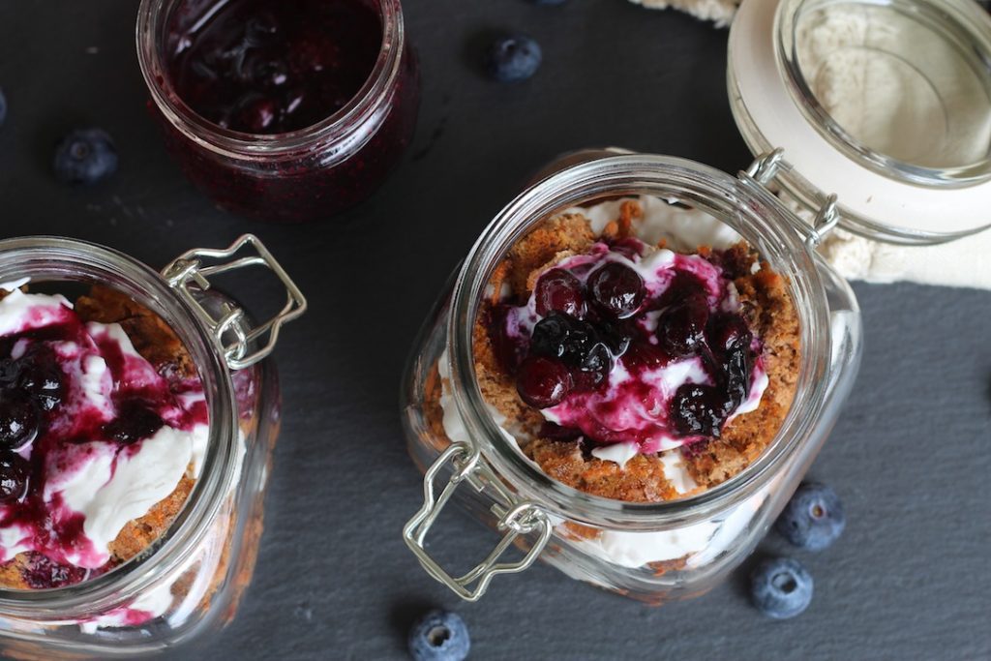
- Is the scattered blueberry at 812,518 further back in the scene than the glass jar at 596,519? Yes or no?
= yes
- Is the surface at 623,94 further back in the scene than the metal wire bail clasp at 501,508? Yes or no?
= yes
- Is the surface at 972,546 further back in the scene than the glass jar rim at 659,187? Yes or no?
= yes
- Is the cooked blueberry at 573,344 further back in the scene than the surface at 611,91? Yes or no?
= no
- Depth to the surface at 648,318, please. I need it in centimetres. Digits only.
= 30.2
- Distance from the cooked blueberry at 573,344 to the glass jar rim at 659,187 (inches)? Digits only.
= 1.9
